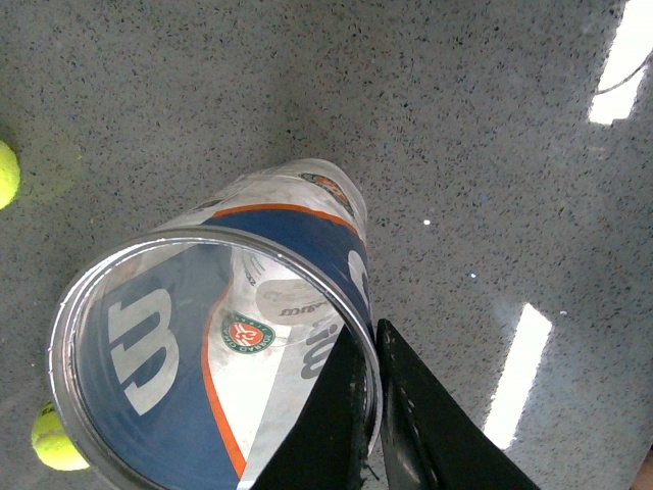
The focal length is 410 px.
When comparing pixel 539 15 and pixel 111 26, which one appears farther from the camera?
pixel 111 26

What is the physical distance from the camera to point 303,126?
0.276m

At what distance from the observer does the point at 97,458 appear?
92 millimetres

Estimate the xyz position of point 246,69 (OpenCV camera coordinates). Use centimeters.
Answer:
(-5.3, -12.0, 26.8)

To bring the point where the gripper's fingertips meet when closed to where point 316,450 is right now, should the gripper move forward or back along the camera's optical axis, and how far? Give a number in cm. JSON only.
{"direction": "back", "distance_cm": 4.1}

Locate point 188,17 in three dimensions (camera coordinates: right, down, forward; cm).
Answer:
(-9.0, -15.1, 26.2)

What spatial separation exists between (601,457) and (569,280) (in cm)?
16.7

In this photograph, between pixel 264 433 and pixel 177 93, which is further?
pixel 177 93

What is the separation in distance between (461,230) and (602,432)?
0.698 ft

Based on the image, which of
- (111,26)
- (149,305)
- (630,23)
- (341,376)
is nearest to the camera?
(341,376)

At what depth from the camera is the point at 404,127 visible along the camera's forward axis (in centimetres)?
27.1

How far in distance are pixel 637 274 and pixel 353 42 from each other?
10.03 inches

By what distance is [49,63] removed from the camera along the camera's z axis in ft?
0.925

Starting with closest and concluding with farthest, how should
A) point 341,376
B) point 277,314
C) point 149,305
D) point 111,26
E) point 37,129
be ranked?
point 341,376
point 149,305
point 277,314
point 111,26
point 37,129

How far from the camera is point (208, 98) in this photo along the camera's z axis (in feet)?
0.907

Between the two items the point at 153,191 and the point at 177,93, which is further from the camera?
the point at 153,191

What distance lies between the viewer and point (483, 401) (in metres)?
0.332

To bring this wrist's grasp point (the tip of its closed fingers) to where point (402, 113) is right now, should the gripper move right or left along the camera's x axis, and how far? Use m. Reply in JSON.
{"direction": "right", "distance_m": 0.042}

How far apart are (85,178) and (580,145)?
0.352 metres

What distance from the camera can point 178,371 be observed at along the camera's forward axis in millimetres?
127

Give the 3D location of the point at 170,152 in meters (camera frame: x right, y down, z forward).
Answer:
(-0.112, -0.071, 0.292)

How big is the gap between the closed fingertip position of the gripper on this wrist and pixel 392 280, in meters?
0.208

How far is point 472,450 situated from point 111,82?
1.035ft

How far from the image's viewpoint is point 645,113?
10.06 inches

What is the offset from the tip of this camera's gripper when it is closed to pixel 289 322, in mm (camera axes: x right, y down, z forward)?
(-23, 7, 60)

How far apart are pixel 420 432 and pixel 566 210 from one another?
10.53 inches

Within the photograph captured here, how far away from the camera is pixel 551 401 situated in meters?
0.326
